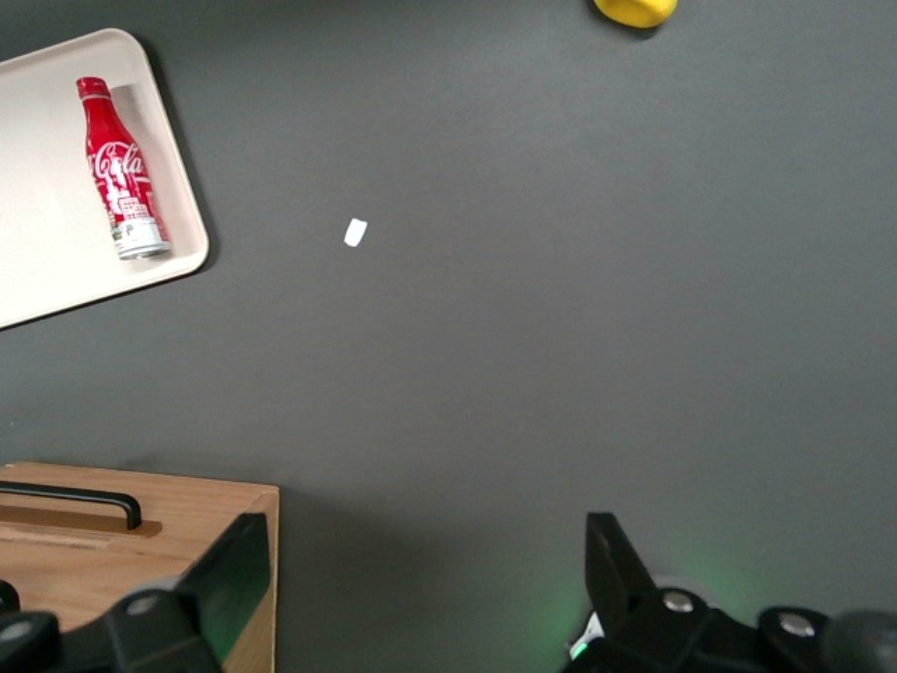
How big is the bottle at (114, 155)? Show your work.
Actual size ≈ 18.8 cm
Opposite edges: (89, 78), (147, 255)
Size in the image = √((147 − 89)² + (255 − 78)²) = 186 px
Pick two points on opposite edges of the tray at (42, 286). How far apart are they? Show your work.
Actual size ≈ 27.7 cm
Opposite edges: (36, 52), (109, 298)
Size in the image = √((109 − 36)² + (298 − 52)²) = 257 px
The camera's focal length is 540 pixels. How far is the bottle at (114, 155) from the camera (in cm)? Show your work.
Distance from the camera = focal length × actual size ÷ size in the image = 540 × 18.8 ÷ 186 = 54.6 cm
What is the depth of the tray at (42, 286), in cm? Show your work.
Distance from the camera = focal length × actual size ÷ size in the image = 540 × 27.7 ÷ 257 = 58.2 cm
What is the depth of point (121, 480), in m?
0.625
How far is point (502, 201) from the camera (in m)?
0.594
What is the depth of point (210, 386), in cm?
63.3
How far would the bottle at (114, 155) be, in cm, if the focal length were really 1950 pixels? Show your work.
Distance from the camera = focal length × actual size ÷ size in the image = 1950 × 18.8 ÷ 186 = 197.1 cm
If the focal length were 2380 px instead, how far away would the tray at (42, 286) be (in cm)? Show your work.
Distance from the camera = focal length × actual size ÷ size in the image = 2380 × 27.7 ÷ 257 = 256.5 cm
